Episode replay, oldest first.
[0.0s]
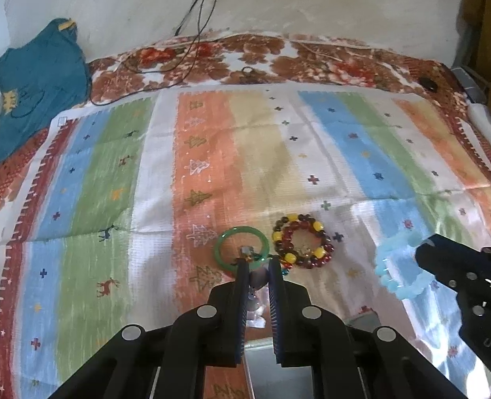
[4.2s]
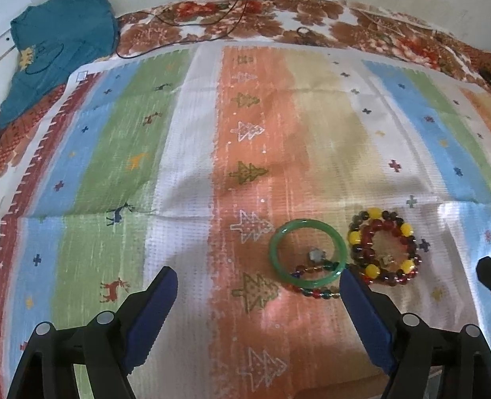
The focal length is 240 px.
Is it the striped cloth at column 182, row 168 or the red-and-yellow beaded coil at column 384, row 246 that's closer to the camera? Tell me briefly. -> Going with the red-and-yellow beaded coil.
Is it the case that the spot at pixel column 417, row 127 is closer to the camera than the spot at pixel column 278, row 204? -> no
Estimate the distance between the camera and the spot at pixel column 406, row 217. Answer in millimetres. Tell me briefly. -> Around 228 millimeters.
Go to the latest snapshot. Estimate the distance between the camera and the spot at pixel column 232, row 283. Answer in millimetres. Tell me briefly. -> 203 millimeters or so.
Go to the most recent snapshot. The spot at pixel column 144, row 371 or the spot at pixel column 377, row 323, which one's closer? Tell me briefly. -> It's the spot at pixel column 377, row 323.
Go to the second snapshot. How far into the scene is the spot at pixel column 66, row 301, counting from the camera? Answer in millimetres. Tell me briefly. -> Approximately 186 millimeters.
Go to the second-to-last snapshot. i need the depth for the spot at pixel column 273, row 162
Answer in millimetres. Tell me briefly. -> It's 414 millimeters away.
